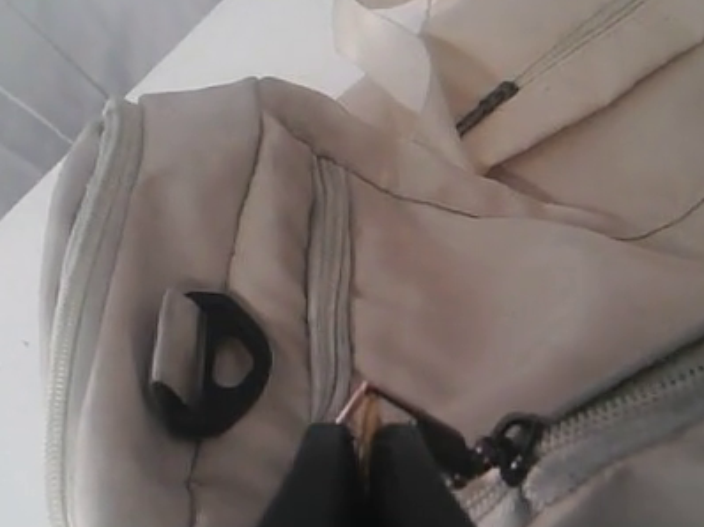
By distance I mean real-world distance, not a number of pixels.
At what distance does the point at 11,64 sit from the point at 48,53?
0.097 ft

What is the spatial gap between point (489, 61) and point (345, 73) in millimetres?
127

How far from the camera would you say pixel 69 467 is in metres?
0.244

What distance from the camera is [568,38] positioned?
1.437ft

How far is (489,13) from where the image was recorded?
1.578 ft

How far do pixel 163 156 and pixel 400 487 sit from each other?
0.228 m

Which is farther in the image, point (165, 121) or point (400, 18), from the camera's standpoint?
point (400, 18)

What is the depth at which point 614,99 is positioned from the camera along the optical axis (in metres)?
0.419

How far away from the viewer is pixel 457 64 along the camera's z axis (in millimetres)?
470

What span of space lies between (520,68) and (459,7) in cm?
7.7

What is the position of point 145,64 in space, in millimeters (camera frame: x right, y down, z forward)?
(-176, -170, 745)

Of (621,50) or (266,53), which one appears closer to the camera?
(621,50)

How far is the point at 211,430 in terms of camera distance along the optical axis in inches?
10.08

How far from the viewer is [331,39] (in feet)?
1.930

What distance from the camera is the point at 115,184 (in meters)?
0.285

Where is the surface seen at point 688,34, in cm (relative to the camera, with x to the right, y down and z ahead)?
(16.0, -10.9, 41.6)

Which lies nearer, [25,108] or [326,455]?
[326,455]
